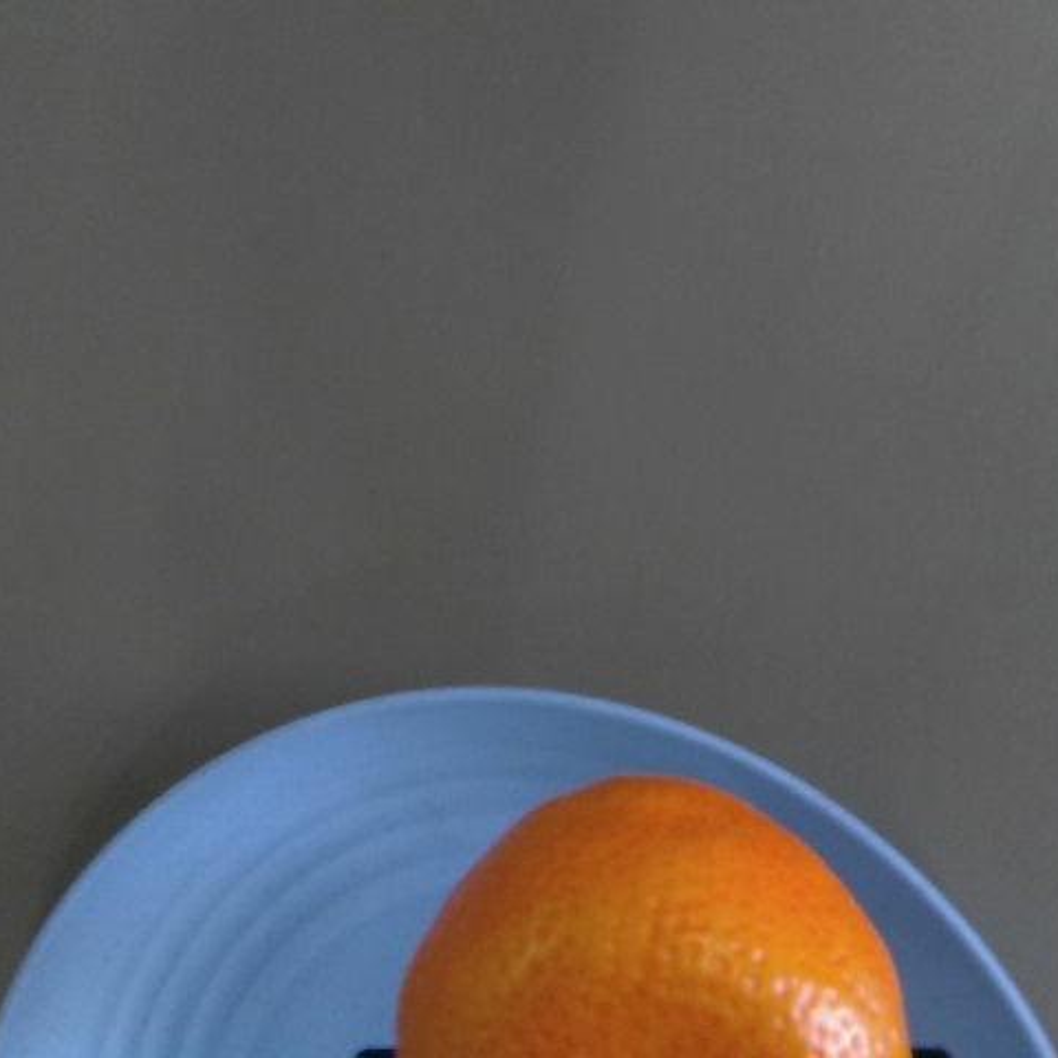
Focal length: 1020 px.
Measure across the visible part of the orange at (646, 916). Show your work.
Real size ~ 6.1 cm
Edge pixels: (439, 916), (865, 916)
Apparent size = 865 - 439 = 426 px
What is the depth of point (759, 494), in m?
0.23
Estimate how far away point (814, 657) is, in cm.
22.6
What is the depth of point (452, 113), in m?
0.24
